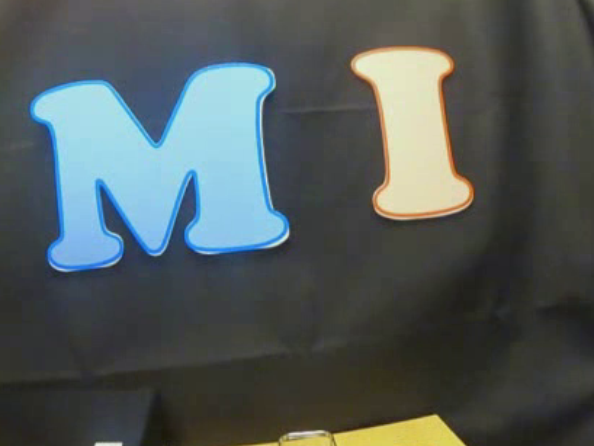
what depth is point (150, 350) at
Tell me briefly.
Looking through the camera, point (150, 350) is about 611 mm away.

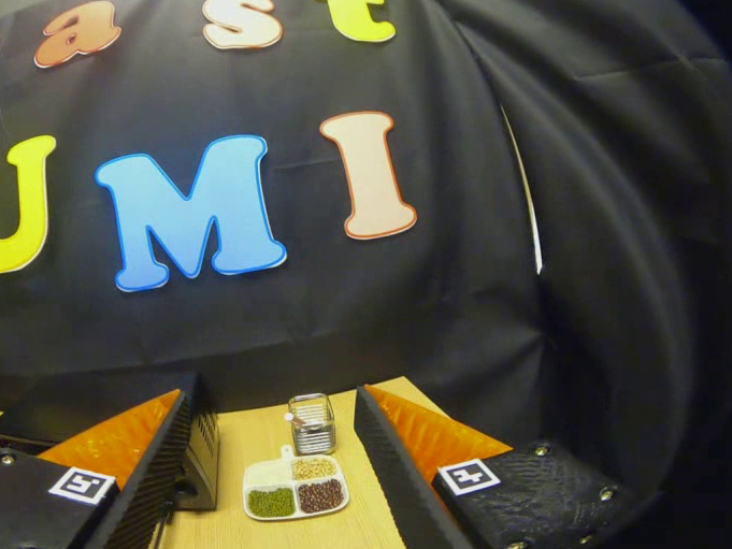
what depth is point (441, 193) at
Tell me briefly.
Looking through the camera, point (441, 193) is about 722 mm away.

